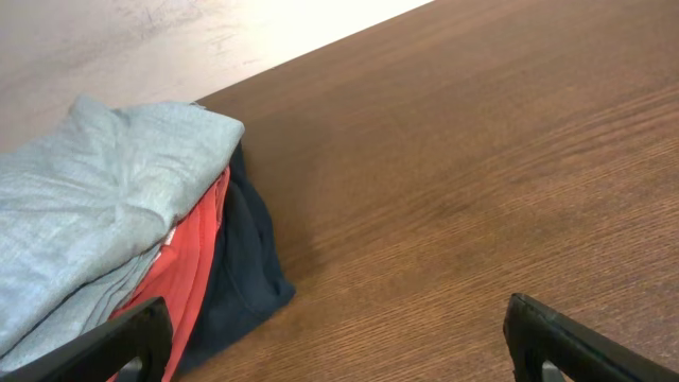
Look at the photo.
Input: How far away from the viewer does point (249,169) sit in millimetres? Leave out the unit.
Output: 401
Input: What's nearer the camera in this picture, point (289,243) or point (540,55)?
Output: point (289,243)
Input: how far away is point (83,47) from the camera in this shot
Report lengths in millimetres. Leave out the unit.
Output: 508
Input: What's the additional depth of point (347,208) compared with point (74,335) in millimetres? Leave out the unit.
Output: 159
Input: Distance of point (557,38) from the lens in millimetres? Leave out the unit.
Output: 394
